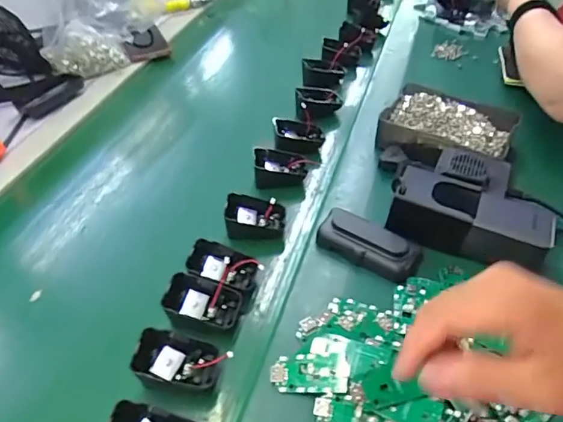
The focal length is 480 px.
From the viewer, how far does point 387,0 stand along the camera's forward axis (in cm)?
107.7

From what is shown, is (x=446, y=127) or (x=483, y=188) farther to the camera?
(x=446, y=127)

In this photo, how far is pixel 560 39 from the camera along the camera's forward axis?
23.39 inches

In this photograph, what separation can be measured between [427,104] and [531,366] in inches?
19.05

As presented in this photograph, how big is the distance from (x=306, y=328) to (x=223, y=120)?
2.519ft

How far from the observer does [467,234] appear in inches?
18.84

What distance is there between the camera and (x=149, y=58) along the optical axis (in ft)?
2.81

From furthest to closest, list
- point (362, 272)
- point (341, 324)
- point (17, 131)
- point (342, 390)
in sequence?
point (17, 131) > point (362, 272) > point (341, 324) > point (342, 390)

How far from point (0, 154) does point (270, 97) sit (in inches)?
23.23

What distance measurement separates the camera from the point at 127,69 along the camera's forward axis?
86.1 centimetres

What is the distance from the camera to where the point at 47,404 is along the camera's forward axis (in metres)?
0.73

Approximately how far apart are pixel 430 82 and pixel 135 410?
0.69 meters

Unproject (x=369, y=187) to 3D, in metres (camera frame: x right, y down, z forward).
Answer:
(0.109, -0.029, 0.589)

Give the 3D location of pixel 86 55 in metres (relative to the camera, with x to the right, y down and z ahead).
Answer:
(-0.332, -0.264, 0.811)

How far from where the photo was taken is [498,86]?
82.0 centimetres

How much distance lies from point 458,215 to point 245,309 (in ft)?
0.76

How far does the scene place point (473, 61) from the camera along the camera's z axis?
838 millimetres

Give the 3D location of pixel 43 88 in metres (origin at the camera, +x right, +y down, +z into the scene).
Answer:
(-0.417, -0.214, 0.835)

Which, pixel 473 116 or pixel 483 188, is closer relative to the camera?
pixel 483 188

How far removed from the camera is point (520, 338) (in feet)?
0.78

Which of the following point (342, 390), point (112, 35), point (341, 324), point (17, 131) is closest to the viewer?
point (342, 390)

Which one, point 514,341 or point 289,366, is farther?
point 289,366

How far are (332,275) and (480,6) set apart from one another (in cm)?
71.5
